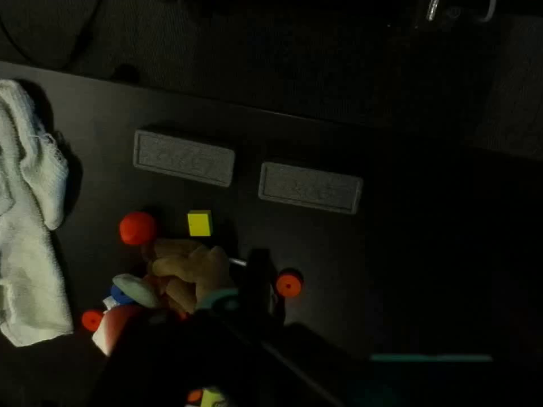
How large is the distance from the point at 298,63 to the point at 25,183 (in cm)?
88.9

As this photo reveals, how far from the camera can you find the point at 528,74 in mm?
1142

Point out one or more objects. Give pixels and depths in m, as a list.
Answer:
- towel [21, 237]: 0.598 m

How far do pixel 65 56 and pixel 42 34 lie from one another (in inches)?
3.55

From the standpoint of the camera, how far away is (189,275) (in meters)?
0.547

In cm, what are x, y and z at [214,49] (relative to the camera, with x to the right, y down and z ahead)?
(-17.3, -47.1, 128.7)

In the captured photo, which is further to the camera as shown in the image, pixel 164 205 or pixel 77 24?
pixel 77 24

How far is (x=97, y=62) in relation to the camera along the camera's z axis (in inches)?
53.82

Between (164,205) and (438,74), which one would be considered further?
(438,74)

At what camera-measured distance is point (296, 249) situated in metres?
0.559

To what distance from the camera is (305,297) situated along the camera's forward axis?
1.916 ft

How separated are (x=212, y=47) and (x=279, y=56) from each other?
207 mm

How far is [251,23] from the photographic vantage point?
124.2 cm

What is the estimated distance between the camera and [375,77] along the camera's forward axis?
1.222 metres

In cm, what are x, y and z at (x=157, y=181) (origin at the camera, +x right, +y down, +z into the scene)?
(-14.8, -2.8, 55.5)

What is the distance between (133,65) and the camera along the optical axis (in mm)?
1349

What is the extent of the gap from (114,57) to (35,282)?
3.067 feet
